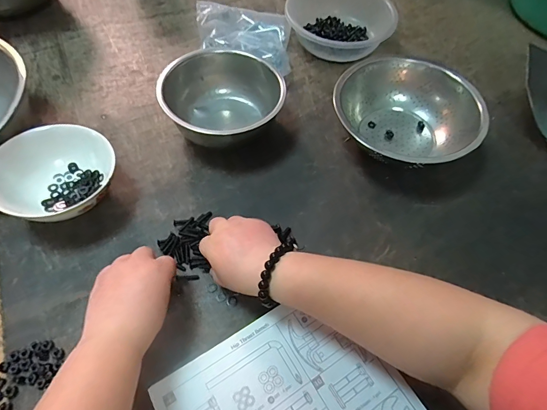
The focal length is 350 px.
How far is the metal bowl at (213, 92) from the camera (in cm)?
49.5
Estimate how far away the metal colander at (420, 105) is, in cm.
51.0
